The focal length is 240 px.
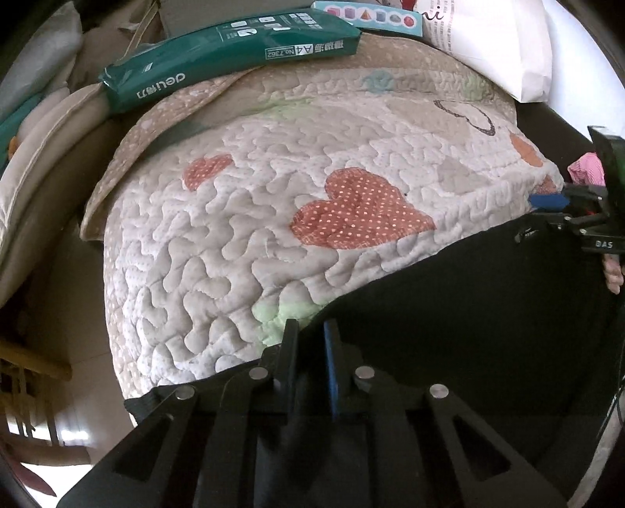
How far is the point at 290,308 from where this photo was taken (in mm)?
129

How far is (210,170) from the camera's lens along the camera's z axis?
0.575ft

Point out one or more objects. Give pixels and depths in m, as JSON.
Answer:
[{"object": "heart-patterned quilt", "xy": [274, 203], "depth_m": 0.159}]

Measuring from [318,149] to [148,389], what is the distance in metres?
0.223

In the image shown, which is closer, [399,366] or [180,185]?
[399,366]

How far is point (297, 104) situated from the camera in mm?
241

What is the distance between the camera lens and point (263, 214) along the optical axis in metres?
0.154

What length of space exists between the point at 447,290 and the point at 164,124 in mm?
294

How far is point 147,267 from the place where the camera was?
139mm

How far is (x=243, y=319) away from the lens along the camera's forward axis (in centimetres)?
12.6

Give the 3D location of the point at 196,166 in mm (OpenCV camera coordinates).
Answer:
(-99, -84, 179)

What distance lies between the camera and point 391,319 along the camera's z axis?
117 mm

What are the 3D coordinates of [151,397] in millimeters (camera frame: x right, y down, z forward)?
(-82, 70, 89)

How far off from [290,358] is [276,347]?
0.070 ft

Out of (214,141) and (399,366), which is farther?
(214,141)

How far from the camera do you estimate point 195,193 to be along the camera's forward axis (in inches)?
6.45

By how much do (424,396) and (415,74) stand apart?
44.0 centimetres

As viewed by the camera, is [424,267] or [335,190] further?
[335,190]
